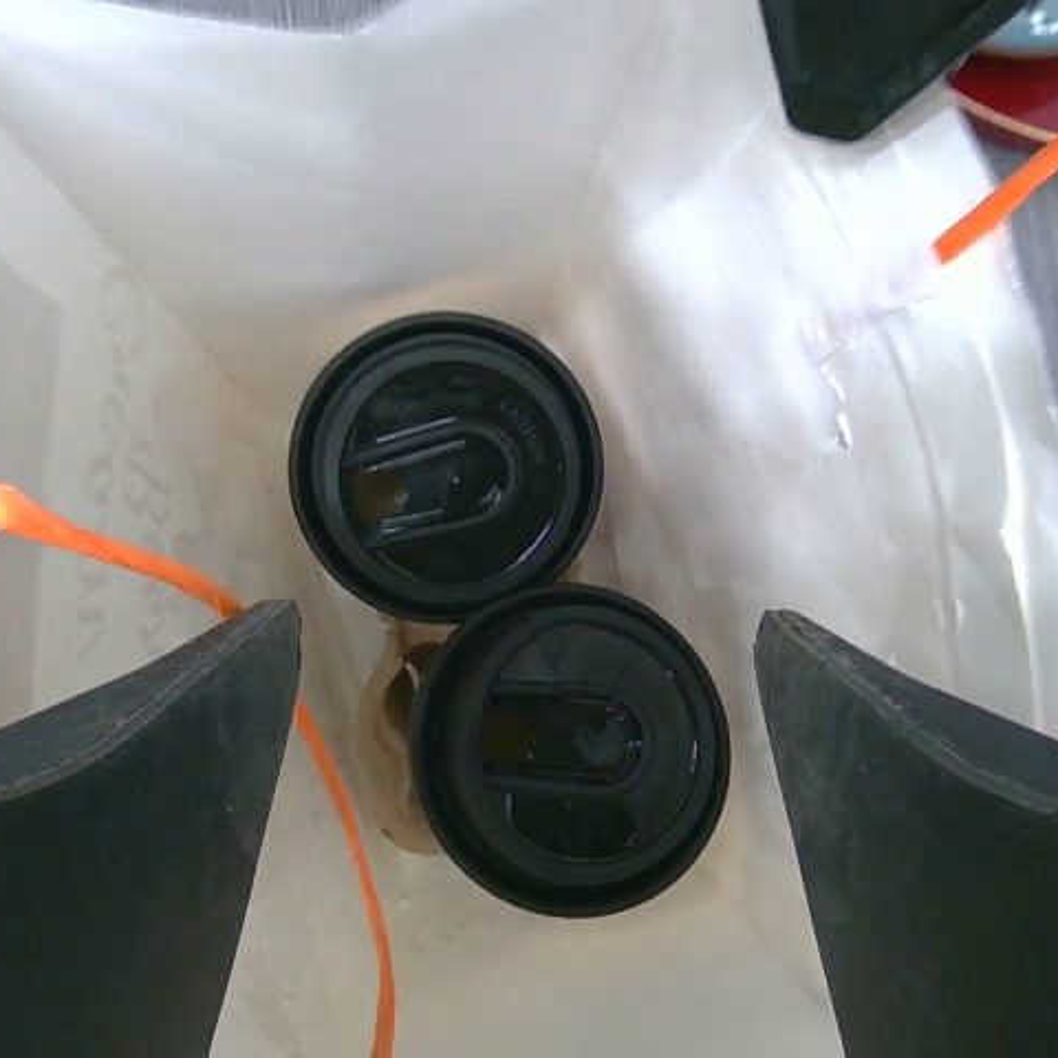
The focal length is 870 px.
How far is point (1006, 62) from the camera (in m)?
0.395
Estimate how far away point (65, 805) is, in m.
0.076
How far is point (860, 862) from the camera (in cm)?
10.3
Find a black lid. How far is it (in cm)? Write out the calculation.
Location: (571, 759)
Opposite edges: (515, 599), (627, 907)
Apparent size = sqrt((627 - 515)**2 + (907 - 599)**2) = 328 px
Actual size ~ 8.2 cm
Depth = focal length * actual size / apparent size = 870 * 8.2 / 328 = 21.7 cm
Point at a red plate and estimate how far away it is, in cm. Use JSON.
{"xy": [1028, 98], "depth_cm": 39.8}
